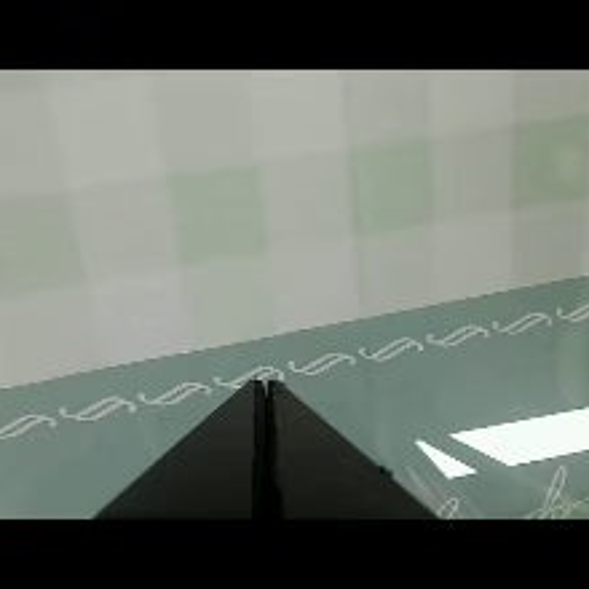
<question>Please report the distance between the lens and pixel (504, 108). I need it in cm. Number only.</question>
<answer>29.5</answer>
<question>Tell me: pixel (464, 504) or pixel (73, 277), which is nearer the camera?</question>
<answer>pixel (73, 277)</answer>
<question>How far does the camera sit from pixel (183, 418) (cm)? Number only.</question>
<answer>29.6</answer>
